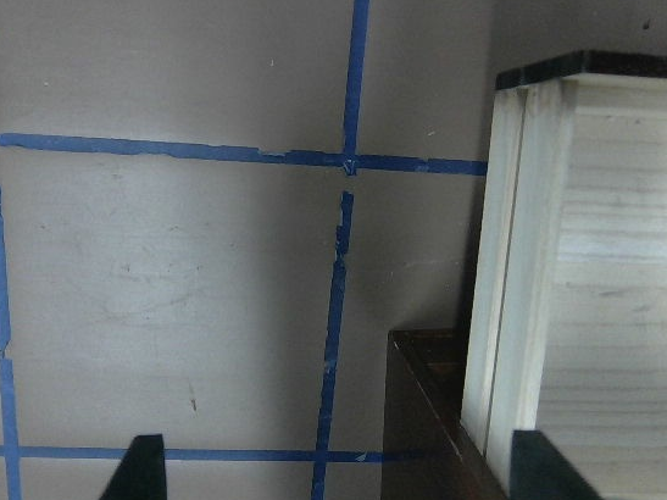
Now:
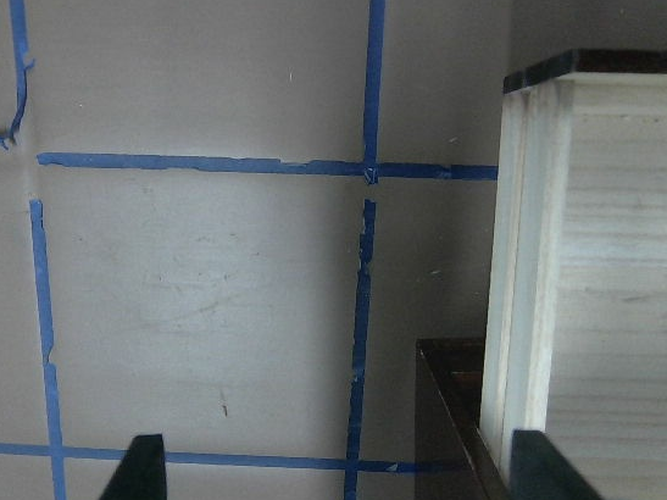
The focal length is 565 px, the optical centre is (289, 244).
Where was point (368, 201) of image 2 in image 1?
[346, 193]
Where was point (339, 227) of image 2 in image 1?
[316, 218]
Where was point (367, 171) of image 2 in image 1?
[346, 162]
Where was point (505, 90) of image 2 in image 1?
[498, 87]
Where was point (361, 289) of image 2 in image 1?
[336, 281]
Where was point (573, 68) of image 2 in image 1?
[583, 69]
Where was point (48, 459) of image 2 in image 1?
[1, 459]
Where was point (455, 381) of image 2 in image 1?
[431, 372]
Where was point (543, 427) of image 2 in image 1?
[534, 421]
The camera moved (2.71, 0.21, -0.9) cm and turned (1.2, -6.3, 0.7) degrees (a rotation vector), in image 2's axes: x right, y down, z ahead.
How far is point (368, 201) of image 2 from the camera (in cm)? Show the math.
Same point in image 1: (346, 193)
Lens distortion: small
With the camera's turn undone = (346, 193) rotated by (-1.2, 6.3, -0.7) degrees = (409, 203)
Parallax in x = 409 - 368 = 41 px
Pixels from centre = 409 - 289 = 120 px
Depth = (focal length · move right - pixels from centre · move ahead) / parallax = (565 · 2.71 - 120 · (-0.9)) / 41 = (1531.15 - (-108)) / 41 = 1639.15 / 41 = 40.0 cm
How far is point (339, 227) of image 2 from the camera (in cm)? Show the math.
Same point in image 1: (316, 218)
Lens distortion: small
With the camera's turn undone = (316, 218) rotated by (-1.2, 6.3, -0.7) degrees = (379, 229)
Parallax in x = 379 - 339 = 40 px
Pixels from centre = 379 - 289 = 90 px
Depth = (focal length · move right - pixels from centre · move ahead) / parallax = (565 · 2.71 - 90 · (-0.9)) / 40 = (1531.15 - (-81)) / 40 = 1612.15 / 40 = 40.3 cm
